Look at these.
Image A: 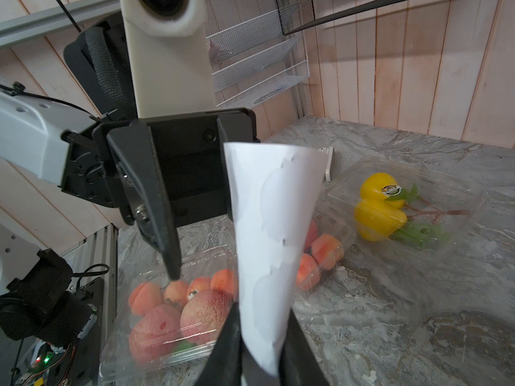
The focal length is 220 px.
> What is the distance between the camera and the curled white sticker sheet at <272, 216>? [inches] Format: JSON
{"result_in": 2.3}
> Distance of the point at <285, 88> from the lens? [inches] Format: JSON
{"result_in": 25.5}
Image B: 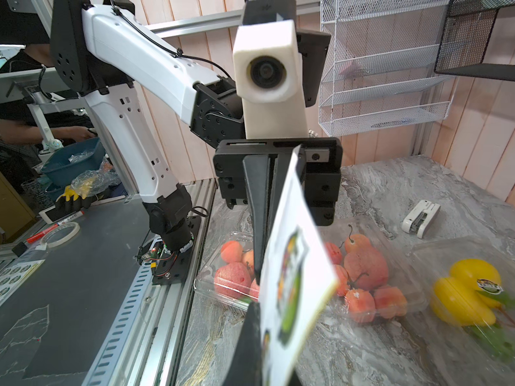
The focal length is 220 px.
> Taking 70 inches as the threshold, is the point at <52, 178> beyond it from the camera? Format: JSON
{"result": false}
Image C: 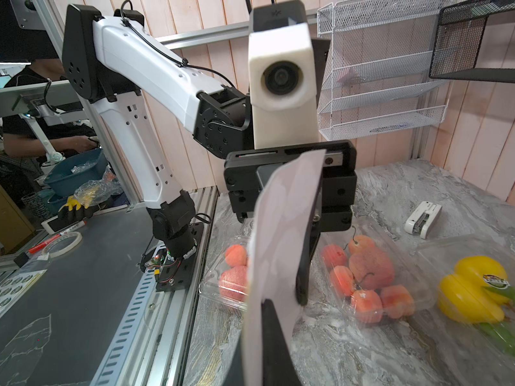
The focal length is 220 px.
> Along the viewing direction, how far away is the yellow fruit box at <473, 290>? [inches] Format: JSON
{"result_in": 11.1}
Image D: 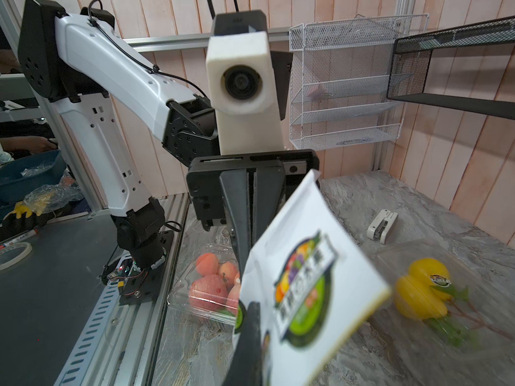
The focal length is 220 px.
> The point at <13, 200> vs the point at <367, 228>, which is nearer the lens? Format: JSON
{"result": "point at <367, 228>"}
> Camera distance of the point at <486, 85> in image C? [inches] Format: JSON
{"result_in": 20.4}
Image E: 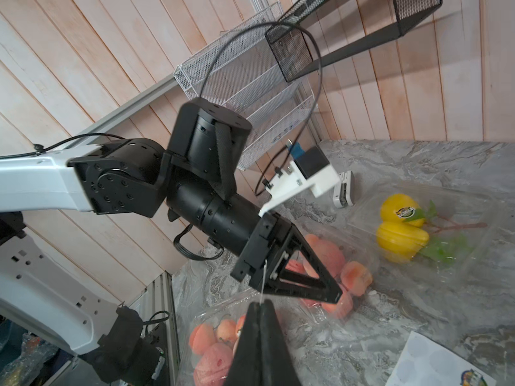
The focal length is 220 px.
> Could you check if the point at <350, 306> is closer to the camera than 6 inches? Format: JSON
{"result": false}
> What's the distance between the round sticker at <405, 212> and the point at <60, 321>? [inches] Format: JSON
{"result_in": 21.1}
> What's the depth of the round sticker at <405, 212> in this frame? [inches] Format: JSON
{"result_in": 12.5}
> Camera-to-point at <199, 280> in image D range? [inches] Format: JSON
{"result_in": 14.8}
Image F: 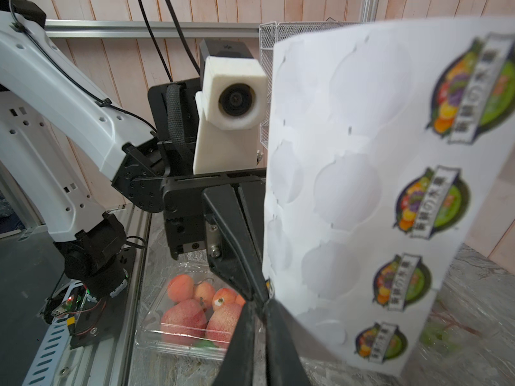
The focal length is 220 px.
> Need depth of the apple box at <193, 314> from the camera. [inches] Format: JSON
{"result_in": 12.8}
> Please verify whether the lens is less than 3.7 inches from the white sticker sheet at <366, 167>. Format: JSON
{"result": true}
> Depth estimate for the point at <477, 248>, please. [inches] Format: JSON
{"result_in": 19.3}
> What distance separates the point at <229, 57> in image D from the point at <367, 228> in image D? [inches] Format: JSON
{"result_in": 21.4}
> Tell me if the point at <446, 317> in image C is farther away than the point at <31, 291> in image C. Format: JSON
{"result": false}
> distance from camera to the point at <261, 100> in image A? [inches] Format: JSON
{"result_in": 25.0}
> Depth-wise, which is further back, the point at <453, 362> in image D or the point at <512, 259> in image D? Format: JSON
{"result": "point at <512, 259> in image D"}
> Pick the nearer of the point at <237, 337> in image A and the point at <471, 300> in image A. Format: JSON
{"result": "point at <237, 337> in image A"}
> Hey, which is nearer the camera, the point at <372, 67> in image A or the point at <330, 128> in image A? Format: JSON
{"result": "point at <372, 67> in image A"}
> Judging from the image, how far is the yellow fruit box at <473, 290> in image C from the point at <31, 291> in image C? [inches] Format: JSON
{"result_in": 33.4}
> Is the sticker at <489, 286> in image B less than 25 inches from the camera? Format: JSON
{"result": true}
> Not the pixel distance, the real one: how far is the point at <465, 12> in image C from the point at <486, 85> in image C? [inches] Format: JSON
{"result_in": 7.6}
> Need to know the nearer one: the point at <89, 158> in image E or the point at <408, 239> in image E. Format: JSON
{"result": "point at <89, 158> in image E"}
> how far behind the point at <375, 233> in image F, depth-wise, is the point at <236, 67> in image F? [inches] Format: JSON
{"result_in": 2.2}
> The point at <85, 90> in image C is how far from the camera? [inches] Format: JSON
{"result_in": 13.0}
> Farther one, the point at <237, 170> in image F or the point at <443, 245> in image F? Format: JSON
{"result": "point at <237, 170> in image F"}
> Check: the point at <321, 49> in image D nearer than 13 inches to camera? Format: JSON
{"result": false}
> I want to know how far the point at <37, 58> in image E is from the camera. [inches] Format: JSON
{"result_in": 20.8}
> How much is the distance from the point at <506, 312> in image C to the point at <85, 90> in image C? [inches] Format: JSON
{"result_in": 25.6}
